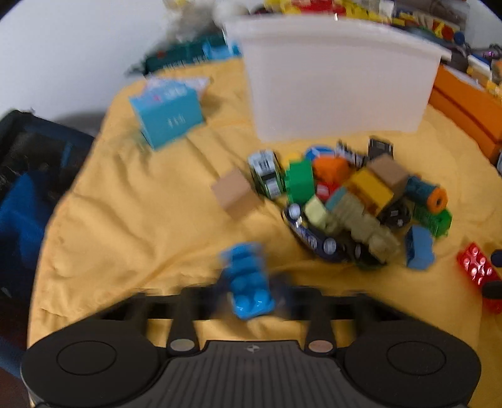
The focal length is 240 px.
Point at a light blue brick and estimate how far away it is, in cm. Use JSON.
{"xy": [248, 279], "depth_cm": 13.8}
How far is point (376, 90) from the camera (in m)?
0.201
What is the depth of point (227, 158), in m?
0.239
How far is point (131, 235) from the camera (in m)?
0.194
